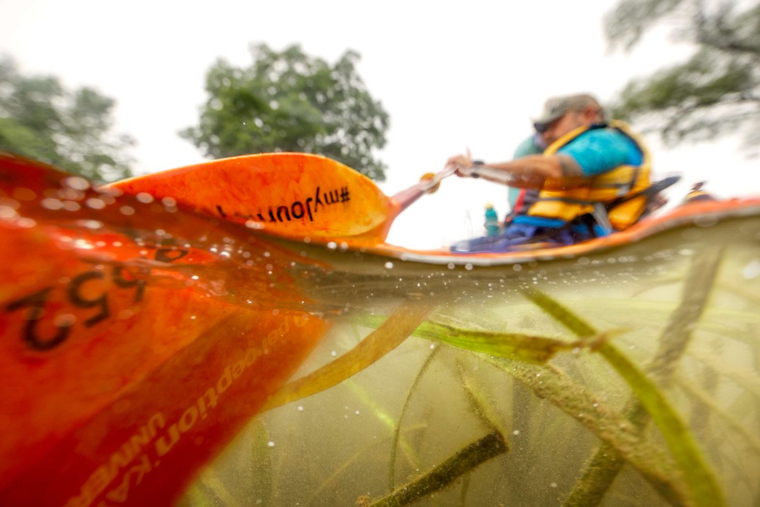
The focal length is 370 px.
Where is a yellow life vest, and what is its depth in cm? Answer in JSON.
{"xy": [597, 187], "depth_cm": 132.6}
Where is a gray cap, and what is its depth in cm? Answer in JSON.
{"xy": [563, 108], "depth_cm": 156.9}
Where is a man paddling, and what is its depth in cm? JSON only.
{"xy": [567, 179], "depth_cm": 130.0}
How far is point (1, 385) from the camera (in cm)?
75.4
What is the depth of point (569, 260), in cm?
89.6
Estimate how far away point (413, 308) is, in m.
1.141
